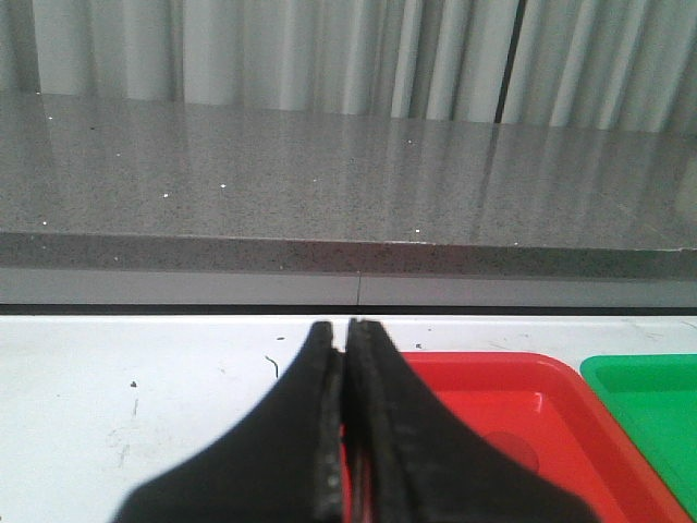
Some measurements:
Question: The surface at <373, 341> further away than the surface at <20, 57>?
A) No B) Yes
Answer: A) No

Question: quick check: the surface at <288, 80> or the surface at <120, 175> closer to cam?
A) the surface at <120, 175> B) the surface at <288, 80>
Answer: A) the surface at <120, 175>

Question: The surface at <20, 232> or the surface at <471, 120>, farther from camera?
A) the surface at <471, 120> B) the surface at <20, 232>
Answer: A) the surface at <471, 120>

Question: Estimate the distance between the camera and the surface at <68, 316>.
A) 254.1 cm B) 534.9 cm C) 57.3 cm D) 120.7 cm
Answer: C) 57.3 cm

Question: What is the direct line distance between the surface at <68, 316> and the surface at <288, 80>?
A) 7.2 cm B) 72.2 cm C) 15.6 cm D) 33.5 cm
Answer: B) 72.2 cm

